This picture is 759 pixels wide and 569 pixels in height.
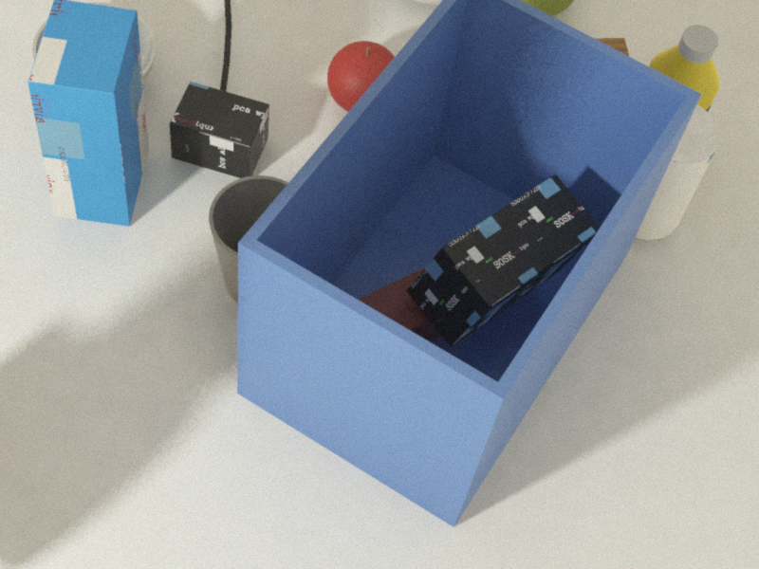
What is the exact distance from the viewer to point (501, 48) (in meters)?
1.053

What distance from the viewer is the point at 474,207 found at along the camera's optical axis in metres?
1.179

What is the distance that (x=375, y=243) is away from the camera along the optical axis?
115.0 cm

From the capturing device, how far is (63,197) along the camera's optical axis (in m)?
1.111

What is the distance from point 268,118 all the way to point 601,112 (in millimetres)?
320

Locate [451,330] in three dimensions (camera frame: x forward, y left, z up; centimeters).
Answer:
(103.9, -5.5, -3.5)

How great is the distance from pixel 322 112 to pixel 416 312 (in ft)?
0.811

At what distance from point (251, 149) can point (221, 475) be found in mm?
283

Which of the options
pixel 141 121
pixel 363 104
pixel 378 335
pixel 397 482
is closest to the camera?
pixel 378 335

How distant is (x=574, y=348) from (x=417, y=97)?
247mm

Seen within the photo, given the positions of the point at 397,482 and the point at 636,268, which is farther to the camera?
the point at 636,268

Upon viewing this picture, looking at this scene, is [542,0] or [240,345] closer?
[240,345]

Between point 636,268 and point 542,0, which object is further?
point 542,0

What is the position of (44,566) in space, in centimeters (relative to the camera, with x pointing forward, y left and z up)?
(98.1, 24.4, -20.5)

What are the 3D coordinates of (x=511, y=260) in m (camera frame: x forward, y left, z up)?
(1.012, -0.099, 0.018)

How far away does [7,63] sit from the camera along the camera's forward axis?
121.7cm

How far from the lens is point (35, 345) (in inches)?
42.24

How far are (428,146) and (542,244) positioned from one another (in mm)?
185

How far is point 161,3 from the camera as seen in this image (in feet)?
4.169

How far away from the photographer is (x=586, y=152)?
108.7cm

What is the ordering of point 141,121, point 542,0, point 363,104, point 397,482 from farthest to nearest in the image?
point 542,0 > point 141,121 > point 397,482 > point 363,104

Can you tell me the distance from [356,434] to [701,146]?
14.34 inches

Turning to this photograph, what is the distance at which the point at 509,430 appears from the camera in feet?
3.342
